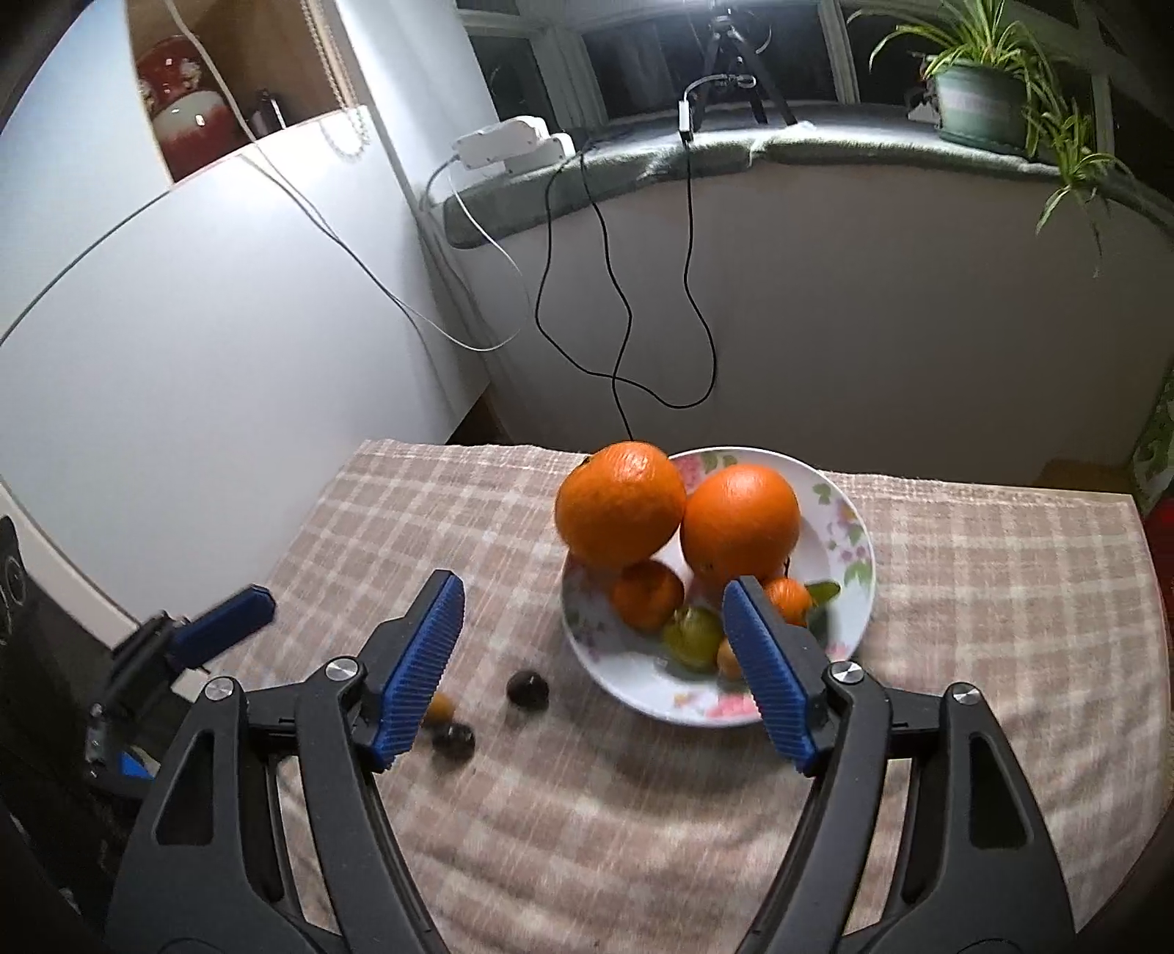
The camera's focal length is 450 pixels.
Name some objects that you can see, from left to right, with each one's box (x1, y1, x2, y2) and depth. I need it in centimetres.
- small yellow fruit: [422, 691, 455, 727], 23.4 cm
- dark round fruit: [432, 721, 476, 762], 21.5 cm
- white power adapter: [453, 116, 551, 170], 45.1 cm
- white power adapter: [505, 133, 575, 175], 47.3 cm
- dark round fruit: [506, 670, 550, 711], 23.2 cm
- large orange: [555, 442, 687, 570], 21.9 cm
- white floral plate: [561, 447, 876, 728], 22.1 cm
- green fruit: [662, 606, 725, 671], 21.2 cm
- large orange: [681, 465, 801, 588], 21.4 cm
- small yellow fruit: [716, 639, 743, 680], 19.8 cm

